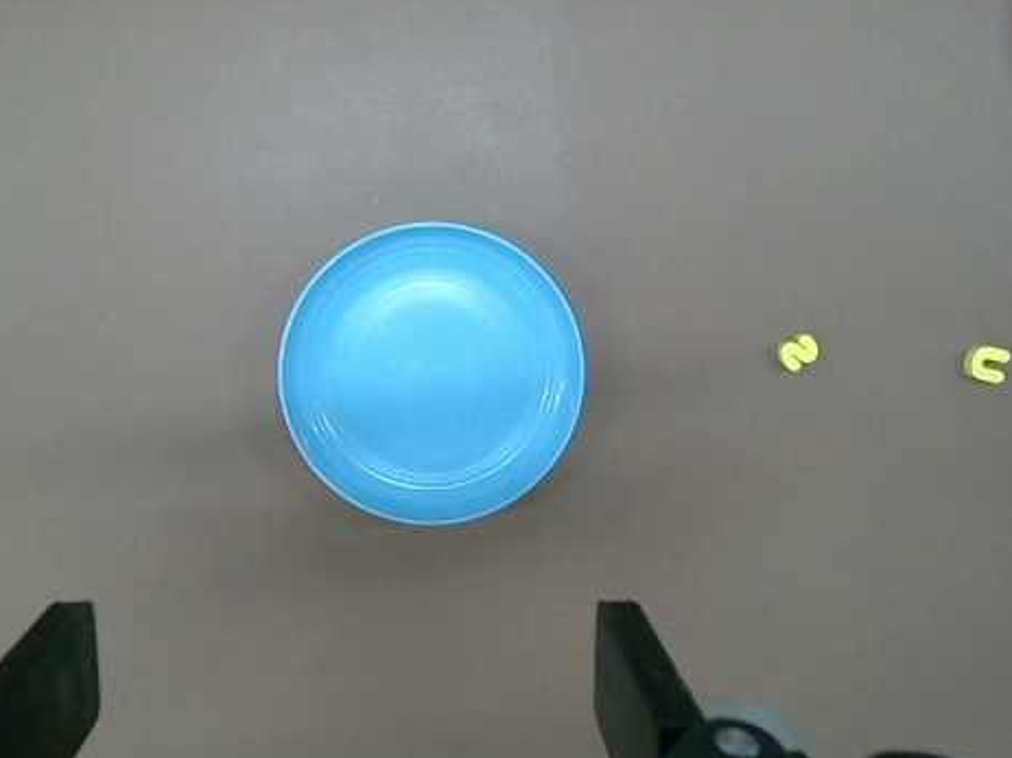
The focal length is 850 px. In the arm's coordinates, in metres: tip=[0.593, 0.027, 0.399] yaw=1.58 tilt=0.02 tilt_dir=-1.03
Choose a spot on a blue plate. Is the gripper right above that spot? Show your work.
Blue plate: at (431, 354)
Where the gripper would land: (398, 334)
Gap right in the image ≈ 0.022 m
Gap up in the image ≈ -0.014 m
Image right, in the arm's axes = (cos(yaw), sin(yaw)) = (cos(1.58), sin(1.58)) = (-0.009, 1.000)
Image up, in the arm's axes = (-sin(yaw), cos(yaw)) = (-1.000, -0.009)
Move = gap right × image right + gap up × image up = 0.022 × (-0.009, 1.000) + (-0.014) × (-1.000, -0.009) = (0.014, 0.022) m
Goal = tip + move = (0.593, 0.027) + (0.014, 0.022) = (0.607, 0.049) m
Distance to move = √(0.014² + 0.022²) = 0.026 m
Lined up (within 0.02 m)? 0.026 ≥ 0.02, so no
